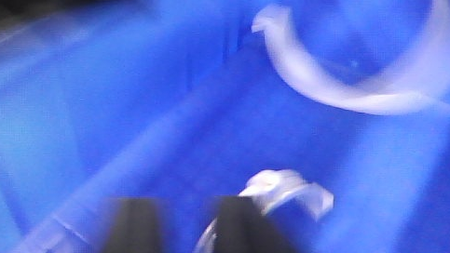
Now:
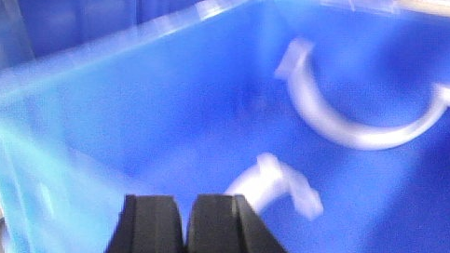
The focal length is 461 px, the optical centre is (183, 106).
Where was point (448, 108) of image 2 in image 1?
out of view
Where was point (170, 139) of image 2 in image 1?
[145, 99]
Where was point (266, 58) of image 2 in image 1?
out of view
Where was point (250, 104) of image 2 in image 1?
[244, 40]
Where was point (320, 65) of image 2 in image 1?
out of view
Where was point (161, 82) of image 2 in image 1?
[126, 34]
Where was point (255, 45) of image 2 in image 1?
out of view
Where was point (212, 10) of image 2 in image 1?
out of view
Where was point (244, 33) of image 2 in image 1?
out of view
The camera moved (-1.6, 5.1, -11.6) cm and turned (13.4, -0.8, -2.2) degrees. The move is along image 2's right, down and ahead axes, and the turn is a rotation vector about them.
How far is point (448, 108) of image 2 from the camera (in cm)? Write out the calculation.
Same point in image 1: out of view, so can't triangulate
Depth by eye ≈ 49.5 cm
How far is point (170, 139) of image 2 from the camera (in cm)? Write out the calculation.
Same point in image 1: (145, 99)
Lens distortion: small
Without the rotation = (145, 99) rotated by (-13.4, 0.8, 2.2) degrees = (149, 207)
Shift in y = 207 − 139 = 68 px
Pixels from centre = 207 − 106 = 101 px
Depth = (focal length × move down − pixels from centre × move ahead) ÷ shift = (461 × 5.1 − 101 × (-11.6)) ÷ 68 = (2351.1 − (-1171.6)) ÷ 68 = 3522.7 ÷ 68 = 51.8 cm
